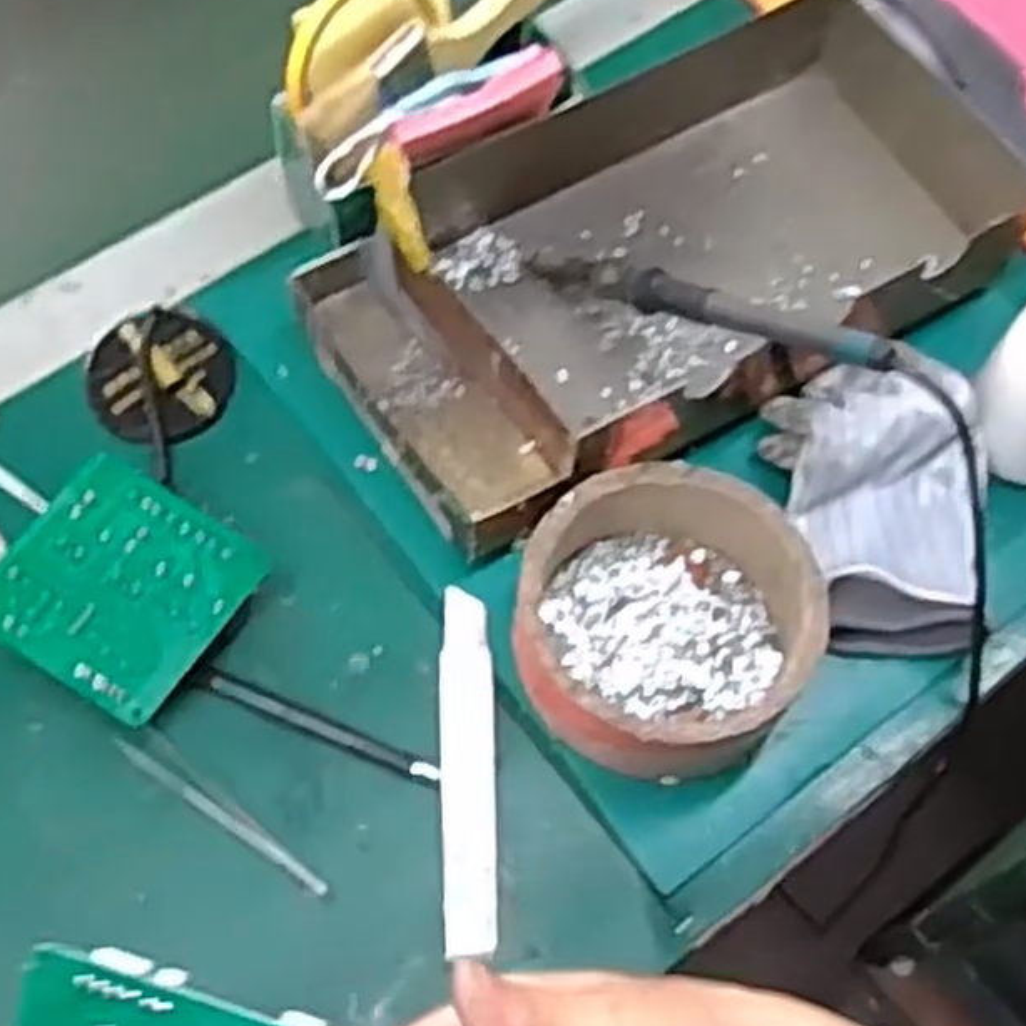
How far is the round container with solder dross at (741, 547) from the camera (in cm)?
53.3
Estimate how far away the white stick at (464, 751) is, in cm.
52.9
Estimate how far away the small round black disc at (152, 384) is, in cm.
59.4
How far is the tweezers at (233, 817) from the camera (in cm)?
51.7
